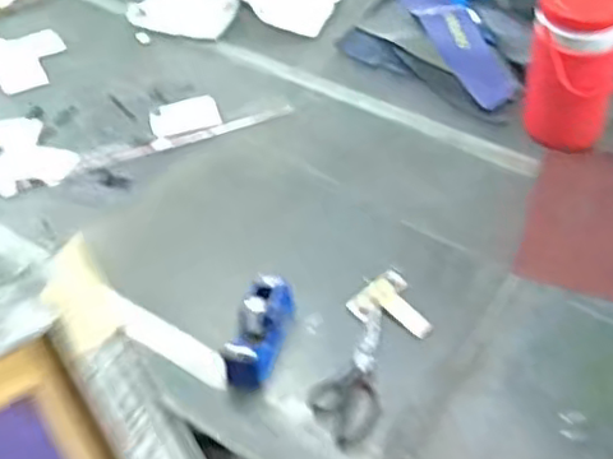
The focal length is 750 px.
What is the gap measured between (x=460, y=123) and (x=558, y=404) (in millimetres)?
569

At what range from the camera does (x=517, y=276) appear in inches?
39.33

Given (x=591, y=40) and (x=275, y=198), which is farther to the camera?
(x=275, y=198)

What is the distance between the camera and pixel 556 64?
107.0 centimetres

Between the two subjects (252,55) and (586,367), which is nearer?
(586,367)

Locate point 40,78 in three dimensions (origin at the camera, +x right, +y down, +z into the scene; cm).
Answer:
(-49.1, -28.6, 145.3)

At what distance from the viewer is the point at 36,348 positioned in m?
0.582

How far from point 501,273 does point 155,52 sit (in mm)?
859

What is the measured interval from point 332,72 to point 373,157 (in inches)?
10.77

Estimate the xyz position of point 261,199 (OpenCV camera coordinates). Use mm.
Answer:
(-67, -48, 1177)

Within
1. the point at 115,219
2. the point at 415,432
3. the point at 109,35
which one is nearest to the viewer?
the point at 415,432

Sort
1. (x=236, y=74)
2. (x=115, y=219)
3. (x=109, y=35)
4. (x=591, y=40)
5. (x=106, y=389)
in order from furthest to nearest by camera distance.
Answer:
(x=109, y=35), (x=236, y=74), (x=115, y=219), (x=591, y=40), (x=106, y=389)

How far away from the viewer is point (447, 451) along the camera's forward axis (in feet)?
2.752

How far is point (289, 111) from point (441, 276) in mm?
452

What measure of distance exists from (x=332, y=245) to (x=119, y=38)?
74.3cm

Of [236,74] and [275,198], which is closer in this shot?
[275,198]

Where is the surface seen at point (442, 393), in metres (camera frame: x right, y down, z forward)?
(0.161, 0.191, 0.890)

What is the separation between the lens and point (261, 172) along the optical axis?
3.981 feet

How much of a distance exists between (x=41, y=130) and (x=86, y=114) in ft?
0.253

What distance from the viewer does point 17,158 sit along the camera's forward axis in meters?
1.277

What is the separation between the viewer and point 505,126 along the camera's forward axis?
48.64 inches

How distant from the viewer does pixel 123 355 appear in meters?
0.590

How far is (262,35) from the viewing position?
153.3cm
